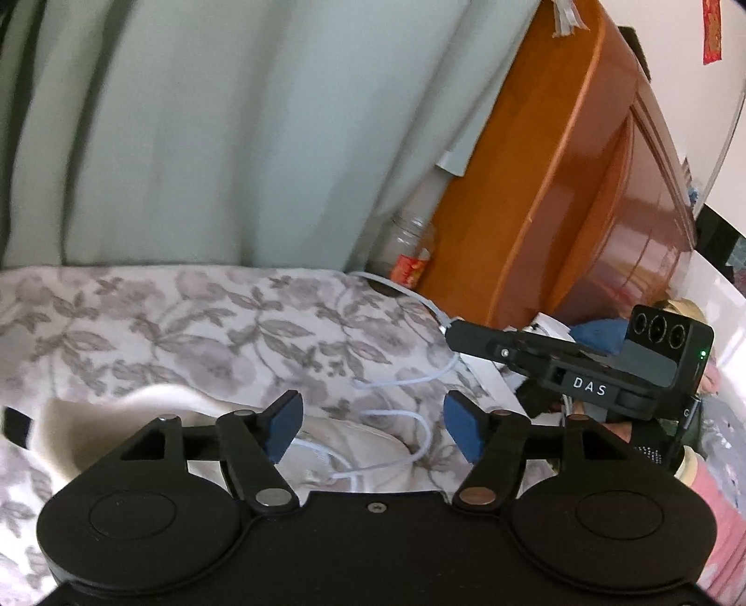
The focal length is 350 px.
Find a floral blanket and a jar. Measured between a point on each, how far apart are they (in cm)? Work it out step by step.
Floral blanket: at (242, 335), depth ≈ 33.3 cm
Jar: at (402, 251), depth ≈ 47.0 cm
Difference across the image ≈ 20.1 cm
Depth difference = 47.0 − 33.3 = 13.7 cm
Straight-line distance = √(difference across the image² + depth difference²) = √(20.1² + 13.7²) = 24.3 cm
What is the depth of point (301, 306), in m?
0.408
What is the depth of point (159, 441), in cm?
8.0
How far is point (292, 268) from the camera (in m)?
0.457
